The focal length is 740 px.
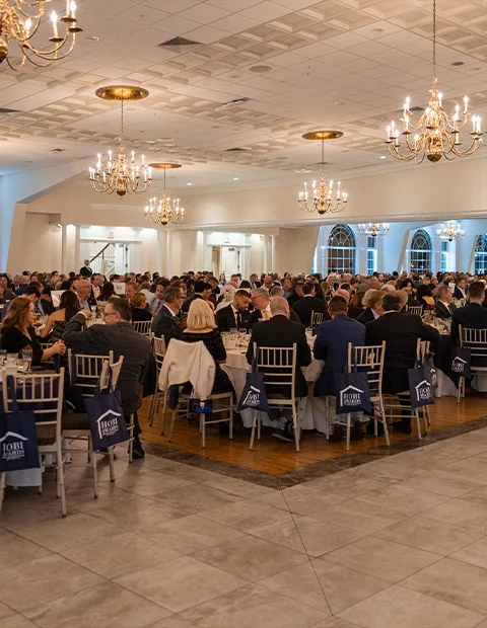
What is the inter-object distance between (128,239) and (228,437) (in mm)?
19550

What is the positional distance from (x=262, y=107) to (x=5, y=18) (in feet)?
28.3

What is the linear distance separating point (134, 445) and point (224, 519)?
5.71 ft

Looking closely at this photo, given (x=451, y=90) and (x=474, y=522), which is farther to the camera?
(x=451, y=90)

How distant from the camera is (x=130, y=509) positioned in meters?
4.95

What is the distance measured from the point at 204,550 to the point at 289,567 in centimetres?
53

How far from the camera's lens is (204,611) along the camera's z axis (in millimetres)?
3480

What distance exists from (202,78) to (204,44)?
66.4 inches

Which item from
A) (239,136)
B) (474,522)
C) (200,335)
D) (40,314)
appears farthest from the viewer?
(239,136)

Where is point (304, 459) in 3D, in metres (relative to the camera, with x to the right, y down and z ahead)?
(0.53, 1.25, 6.33)

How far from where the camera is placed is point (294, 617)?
342 centimetres

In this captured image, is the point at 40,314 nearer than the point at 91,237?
Yes

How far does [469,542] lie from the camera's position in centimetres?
438

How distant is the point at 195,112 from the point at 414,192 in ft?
24.1

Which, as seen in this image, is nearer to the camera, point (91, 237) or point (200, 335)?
point (200, 335)

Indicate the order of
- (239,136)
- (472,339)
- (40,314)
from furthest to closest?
(239,136) > (40,314) > (472,339)

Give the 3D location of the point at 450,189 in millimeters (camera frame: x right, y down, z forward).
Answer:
(4916, -2945, 17531)

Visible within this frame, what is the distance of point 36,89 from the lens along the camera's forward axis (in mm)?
11508

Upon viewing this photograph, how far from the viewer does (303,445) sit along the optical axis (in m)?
6.83

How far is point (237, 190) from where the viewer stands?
2409 cm

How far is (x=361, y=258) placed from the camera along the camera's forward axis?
29.3 m

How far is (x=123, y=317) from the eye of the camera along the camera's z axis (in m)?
6.02

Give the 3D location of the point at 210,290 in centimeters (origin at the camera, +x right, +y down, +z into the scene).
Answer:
(-46, -33, 1031)
